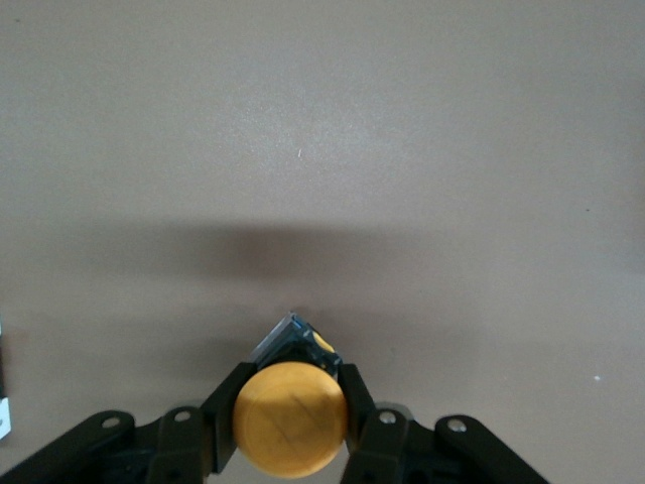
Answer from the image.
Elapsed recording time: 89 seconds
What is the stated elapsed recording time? 89 seconds
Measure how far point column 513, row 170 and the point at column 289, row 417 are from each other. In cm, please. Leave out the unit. 18.2
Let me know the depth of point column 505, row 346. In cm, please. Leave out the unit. 23.7
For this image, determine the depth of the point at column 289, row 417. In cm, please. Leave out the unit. 13.1
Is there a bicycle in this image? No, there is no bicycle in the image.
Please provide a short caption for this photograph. Robot gripper over a plain surface
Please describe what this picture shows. A black gripper with a round yellow-orange object and a partly hidden transparent item between its arms is seen against a plain, light grey surface.
